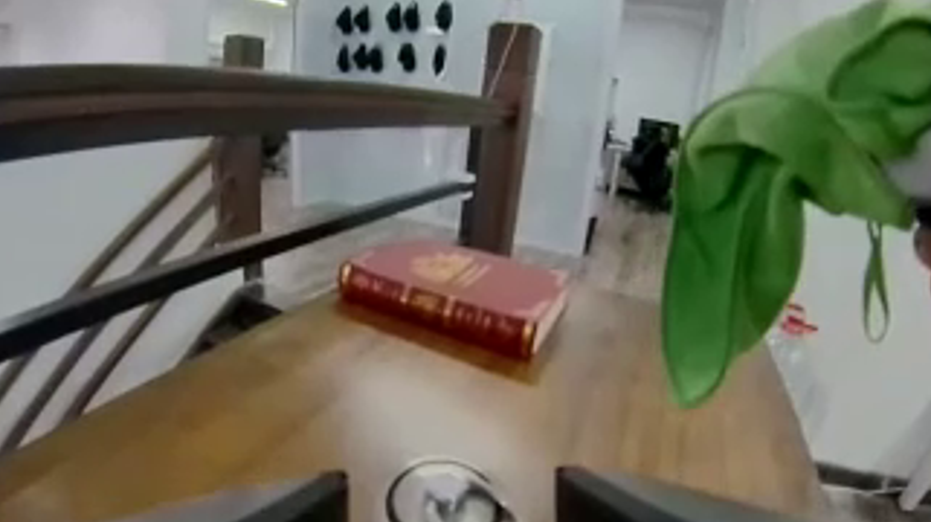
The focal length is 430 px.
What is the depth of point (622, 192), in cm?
516.2
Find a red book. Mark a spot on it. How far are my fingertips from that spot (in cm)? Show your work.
Where the fingertips would meet: pixel (486, 466), depth ≈ 11.0 cm
Red book: pixel (482, 297), depth ≈ 49.8 cm
Forward = object depth − fingertip depth = 49.8 − 11.0 = 38.8 cm
Right of the fingertips ≈ 2.2 cm
Down from the fingertips ≈ -1.7 cm
Total distance = √(forward² + right² + down²) = √(38.8² + 2.2² + (-1.7)²) = 38.9 cm
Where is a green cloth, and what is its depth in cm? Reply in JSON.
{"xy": [842, 102], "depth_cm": 11.6}
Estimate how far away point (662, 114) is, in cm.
459.1
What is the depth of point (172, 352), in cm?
180.0
